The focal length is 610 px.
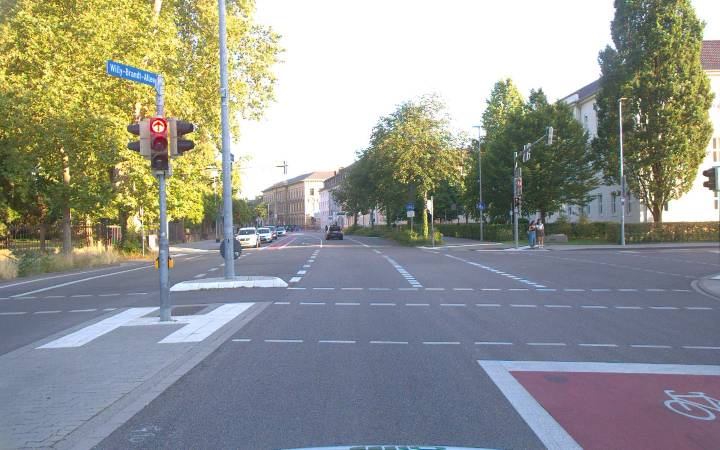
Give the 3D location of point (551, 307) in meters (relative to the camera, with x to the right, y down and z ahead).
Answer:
(3.57, 1.58, 11.66)

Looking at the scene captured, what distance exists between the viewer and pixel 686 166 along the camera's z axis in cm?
3979

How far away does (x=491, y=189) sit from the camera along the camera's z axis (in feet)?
158

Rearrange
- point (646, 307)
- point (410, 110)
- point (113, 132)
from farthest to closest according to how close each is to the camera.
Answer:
point (410, 110)
point (113, 132)
point (646, 307)

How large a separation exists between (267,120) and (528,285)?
97.4 feet

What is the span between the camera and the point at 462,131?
136 ft

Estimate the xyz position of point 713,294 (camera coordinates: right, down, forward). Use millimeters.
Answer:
(8104, 1630, 14122)

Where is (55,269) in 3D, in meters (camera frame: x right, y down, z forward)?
(-11.87, 1.73, 23.14)

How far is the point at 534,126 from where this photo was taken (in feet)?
152

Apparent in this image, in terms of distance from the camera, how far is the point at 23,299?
14.7 m

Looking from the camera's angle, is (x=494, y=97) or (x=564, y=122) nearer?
(x=564, y=122)

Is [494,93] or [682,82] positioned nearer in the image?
[682,82]

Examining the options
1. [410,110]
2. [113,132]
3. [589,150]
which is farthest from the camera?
[589,150]

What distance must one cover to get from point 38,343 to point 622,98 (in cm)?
4015

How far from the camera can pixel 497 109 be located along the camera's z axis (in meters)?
54.5

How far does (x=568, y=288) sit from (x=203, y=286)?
30.1 ft

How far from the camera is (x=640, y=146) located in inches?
1561

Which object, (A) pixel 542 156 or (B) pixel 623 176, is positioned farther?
(A) pixel 542 156

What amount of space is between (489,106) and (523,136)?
326 inches

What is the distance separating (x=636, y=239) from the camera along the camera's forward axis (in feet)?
126

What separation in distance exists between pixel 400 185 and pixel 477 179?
22.5ft

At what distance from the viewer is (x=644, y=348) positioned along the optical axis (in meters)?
7.82

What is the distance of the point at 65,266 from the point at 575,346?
23042mm
